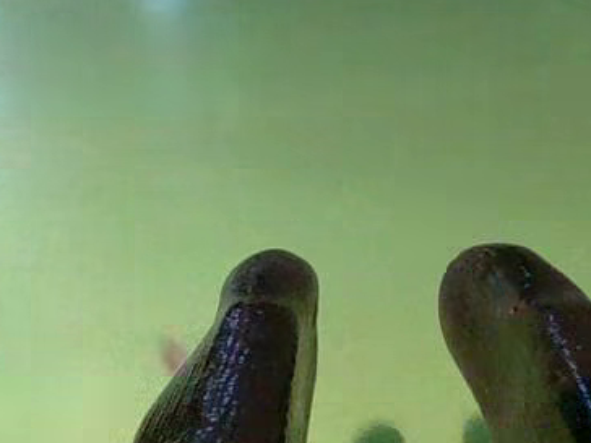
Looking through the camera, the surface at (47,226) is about 25.4 cm away.
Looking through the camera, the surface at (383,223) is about 23.8 cm away.
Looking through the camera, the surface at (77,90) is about 32.4 cm away.
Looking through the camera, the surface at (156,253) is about 23.8 cm away.
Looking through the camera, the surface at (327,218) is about 24.3 cm away.
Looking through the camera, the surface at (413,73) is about 31.0 cm away.
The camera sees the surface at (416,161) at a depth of 26.2 cm.
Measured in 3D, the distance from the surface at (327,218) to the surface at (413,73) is 10.5 cm.
